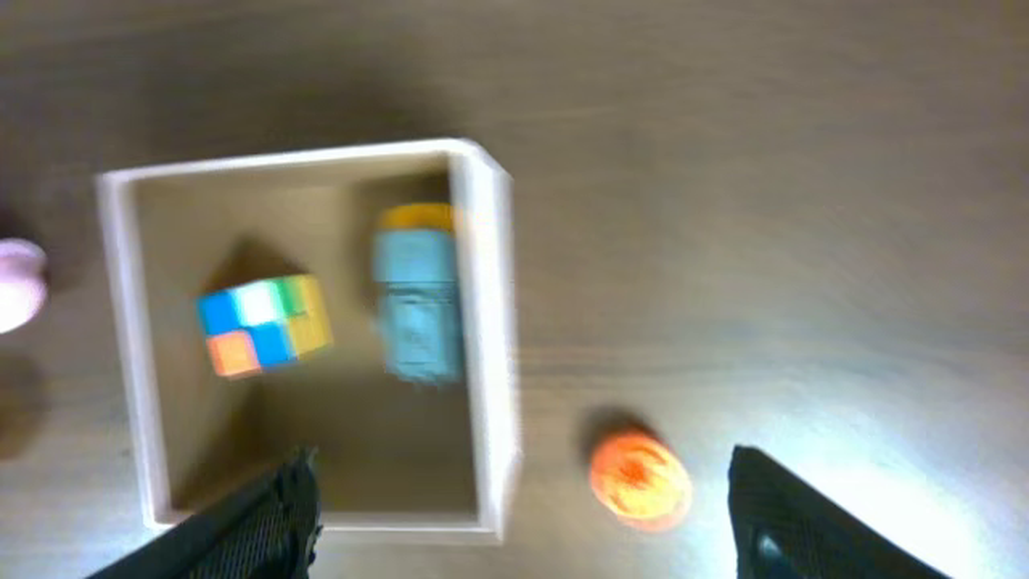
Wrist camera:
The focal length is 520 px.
<question>How long is the orange disc at [640, 483] in reality? Give it in centimeters.</question>
<answer>Approximately 7.3 centimetres.</answer>
<question>Can you tell me which is farther away, the colourful puzzle cube at [262, 319] or the container at [269, 216]?</question>
<answer>The container.</answer>
<question>From this photo, how wide is the orange disc at [640, 483]? Give it in centimeters.</question>
<answer>Approximately 4.9 centimetres.</answer>
<question>What's the straight distance from the colourful puzzle cube at [262, 319] over to the container at [269, 216]? Give it in centimeters.</question>
<answer>Approximately 8.4 centimetres.</answer>
